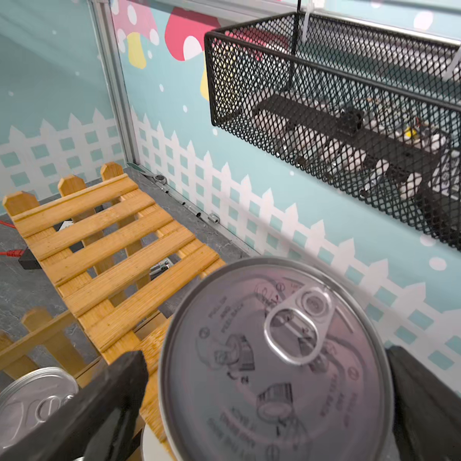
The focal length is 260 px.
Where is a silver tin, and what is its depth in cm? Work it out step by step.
Location: (276, 388)
Opposite edges: (160, 359), (386, 359)
Span in pixels = 386 - 160 = 226 px
True span: about 7.6 cm
Depth = focal length * true span / span in pixels = 260 * 7.6 / 226 = 8.7 cm
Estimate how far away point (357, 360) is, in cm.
8.9
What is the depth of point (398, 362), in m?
0.084
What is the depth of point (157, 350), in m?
0.161
